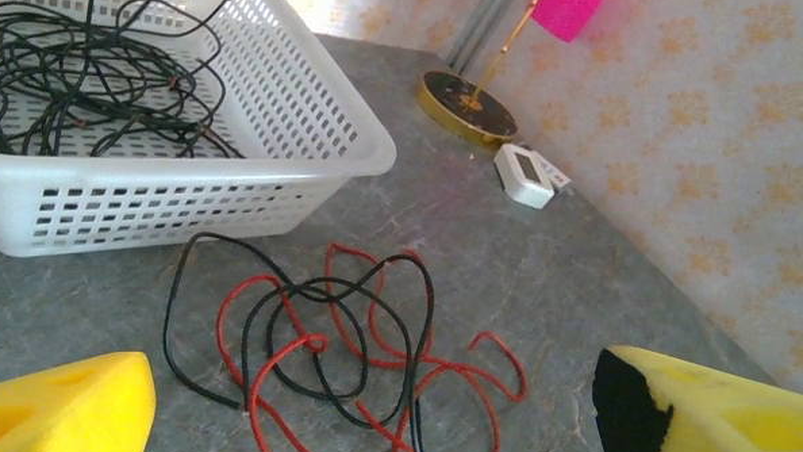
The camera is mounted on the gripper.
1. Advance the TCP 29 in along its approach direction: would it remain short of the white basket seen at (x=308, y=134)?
no
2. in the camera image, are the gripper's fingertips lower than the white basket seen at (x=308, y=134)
Yes.
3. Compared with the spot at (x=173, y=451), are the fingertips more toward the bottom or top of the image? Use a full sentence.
The fingertips are closer to the top edge than the spot at (x=173, y=451).
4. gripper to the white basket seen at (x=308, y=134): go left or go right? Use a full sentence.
In the photo, the white basket seen at (x=308, y=134) is found to the left of the gripper.
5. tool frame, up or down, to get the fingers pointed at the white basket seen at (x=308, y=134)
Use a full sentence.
For pointing at the white basket seen at (x=308, y=134), the required vertical shift in gripper coordinates is down.
